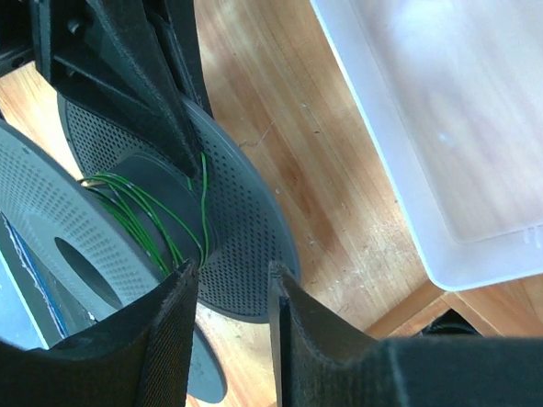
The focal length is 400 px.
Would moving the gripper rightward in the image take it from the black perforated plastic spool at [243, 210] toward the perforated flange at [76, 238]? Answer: No
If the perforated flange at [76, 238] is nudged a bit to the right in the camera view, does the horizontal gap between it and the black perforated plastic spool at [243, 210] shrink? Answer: Yes
